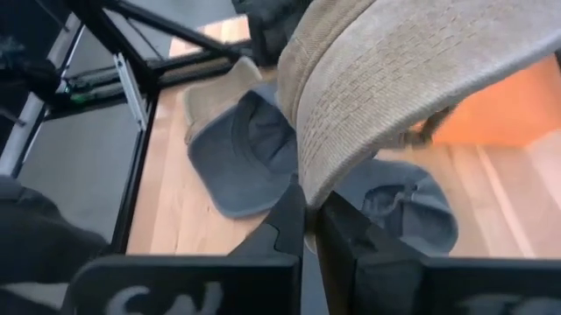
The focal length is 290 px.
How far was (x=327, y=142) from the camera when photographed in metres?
0.090

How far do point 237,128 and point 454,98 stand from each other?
385mm

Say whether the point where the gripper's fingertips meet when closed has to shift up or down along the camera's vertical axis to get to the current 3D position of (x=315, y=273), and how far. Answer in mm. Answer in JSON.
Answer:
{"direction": "down", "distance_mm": 133}

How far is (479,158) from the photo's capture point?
1.303ft

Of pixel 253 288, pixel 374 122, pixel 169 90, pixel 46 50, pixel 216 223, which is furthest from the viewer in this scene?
pixel 46 50

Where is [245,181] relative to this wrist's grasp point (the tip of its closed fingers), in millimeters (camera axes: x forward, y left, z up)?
(346, 64, -21)

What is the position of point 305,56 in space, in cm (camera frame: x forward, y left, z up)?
(10.9, -1.0, 3.8)

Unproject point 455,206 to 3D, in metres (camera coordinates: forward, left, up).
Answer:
(0.376, -0.234, -0.066)

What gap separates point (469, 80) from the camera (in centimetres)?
6.7

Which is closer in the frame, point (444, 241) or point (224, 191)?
point (444, 241)

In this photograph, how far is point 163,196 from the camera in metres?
0.497

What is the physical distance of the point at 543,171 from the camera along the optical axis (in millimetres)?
369

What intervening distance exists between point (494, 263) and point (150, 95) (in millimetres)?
690

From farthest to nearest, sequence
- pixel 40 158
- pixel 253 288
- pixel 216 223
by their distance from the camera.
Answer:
pixel 40 158 → pixel 216 223 → pixel 253 288

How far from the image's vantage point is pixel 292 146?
1.549 ft

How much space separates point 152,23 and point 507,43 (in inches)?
22.55

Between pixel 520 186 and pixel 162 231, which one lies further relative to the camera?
pixel 162 231

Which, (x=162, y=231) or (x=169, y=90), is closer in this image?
(x=162, y=231)

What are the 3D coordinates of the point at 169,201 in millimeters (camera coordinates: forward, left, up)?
(489, 189, -77)

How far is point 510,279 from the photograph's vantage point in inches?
1.35

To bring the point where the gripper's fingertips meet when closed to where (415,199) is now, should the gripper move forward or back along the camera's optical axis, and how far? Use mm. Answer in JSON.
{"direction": "forward", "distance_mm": 241}

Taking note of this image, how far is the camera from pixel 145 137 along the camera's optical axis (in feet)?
1.892

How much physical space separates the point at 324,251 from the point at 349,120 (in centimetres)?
4.0

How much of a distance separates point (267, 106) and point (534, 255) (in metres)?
0.380

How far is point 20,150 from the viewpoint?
77.84 inches

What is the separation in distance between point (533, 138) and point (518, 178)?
0.182 feet

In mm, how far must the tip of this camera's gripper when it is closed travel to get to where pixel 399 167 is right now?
304
